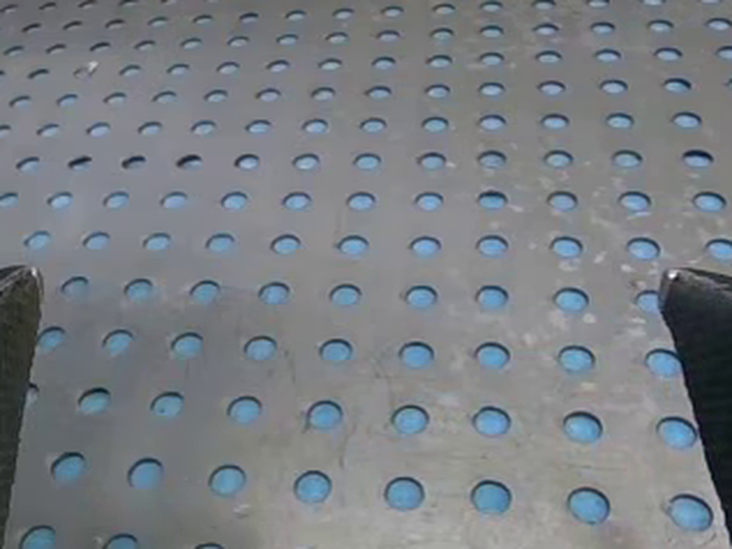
Along the viewing direction, how far away is the surface at (698,93)? Answer in inches. Just the number. 9.2
How far does the surface at (610,434) lie from the point of view of this shot? Answer in inches. Just the number. 6.4
In this photo, does the surface at (68,471) lie less than 15 in from the point the shot was taken from? Return a boolean. True
Give me the depth of the surface at (654,148). Answer in inches. Just the number. 8.6
Estimate how far from the lens the surface at (506,197) is. Answer in inches. Just the number. 8.3
The surface at (245,344): less than 3 in from camera? Return a boolean. False
